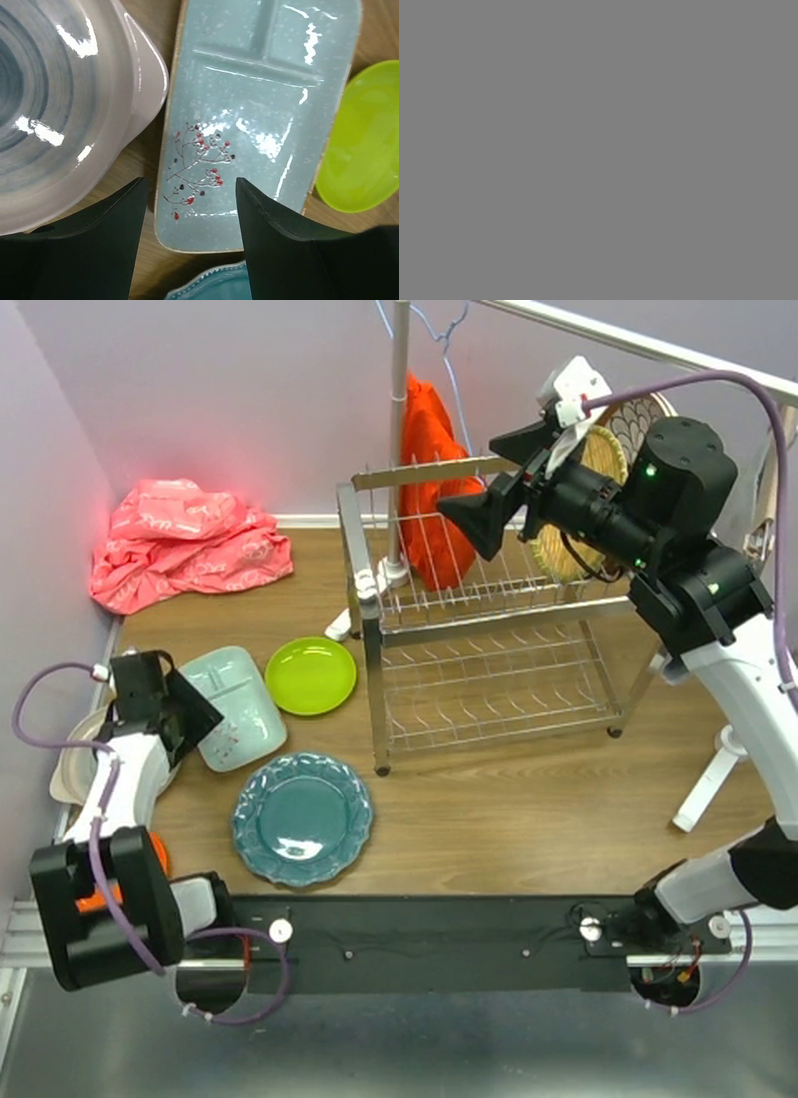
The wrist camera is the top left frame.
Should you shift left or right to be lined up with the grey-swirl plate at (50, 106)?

left

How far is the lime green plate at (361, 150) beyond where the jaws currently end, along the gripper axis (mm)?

around 80 millimeters

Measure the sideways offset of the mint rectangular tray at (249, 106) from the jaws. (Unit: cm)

4.3 centimeters right

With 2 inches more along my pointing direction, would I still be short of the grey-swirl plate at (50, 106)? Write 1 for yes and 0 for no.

0

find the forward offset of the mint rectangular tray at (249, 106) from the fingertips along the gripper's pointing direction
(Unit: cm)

around 6.4 centimeters

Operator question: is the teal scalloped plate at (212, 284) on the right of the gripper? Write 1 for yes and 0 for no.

1

